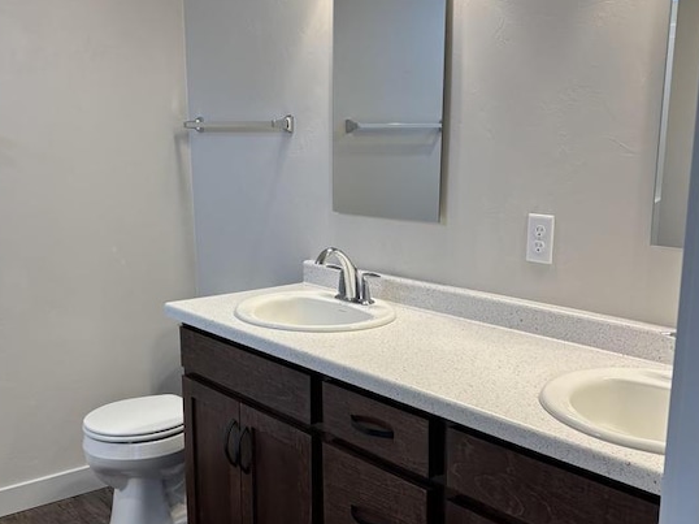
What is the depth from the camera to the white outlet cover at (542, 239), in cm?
204.9
